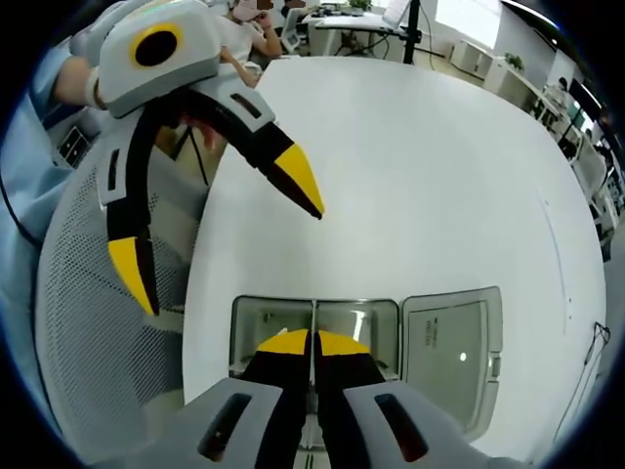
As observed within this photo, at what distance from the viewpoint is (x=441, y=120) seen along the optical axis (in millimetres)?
272

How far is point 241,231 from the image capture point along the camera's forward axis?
206mm

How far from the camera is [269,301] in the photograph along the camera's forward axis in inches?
5.27

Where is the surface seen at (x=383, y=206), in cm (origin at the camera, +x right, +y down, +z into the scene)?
(7.4, -3.4, 20.7)

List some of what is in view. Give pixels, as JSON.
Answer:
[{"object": "chair", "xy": [79, 323]}, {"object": "thin clear divider", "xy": [314, 315]}]

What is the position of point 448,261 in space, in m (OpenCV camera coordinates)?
(0.139, 0.023, 0.179)

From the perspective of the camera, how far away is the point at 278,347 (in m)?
0.084

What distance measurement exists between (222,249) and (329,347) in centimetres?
15.7

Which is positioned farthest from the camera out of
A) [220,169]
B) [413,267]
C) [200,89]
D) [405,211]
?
[220,169]

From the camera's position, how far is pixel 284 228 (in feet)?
0.670

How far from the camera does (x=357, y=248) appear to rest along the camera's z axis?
0.191m

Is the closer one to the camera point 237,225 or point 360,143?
point 237,225

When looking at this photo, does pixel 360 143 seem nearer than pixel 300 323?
No

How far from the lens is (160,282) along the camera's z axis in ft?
0.601

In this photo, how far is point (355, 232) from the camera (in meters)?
0.198

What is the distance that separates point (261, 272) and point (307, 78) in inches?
15.85

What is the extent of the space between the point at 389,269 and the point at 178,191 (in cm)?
24.3

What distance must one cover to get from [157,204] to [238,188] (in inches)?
3.94
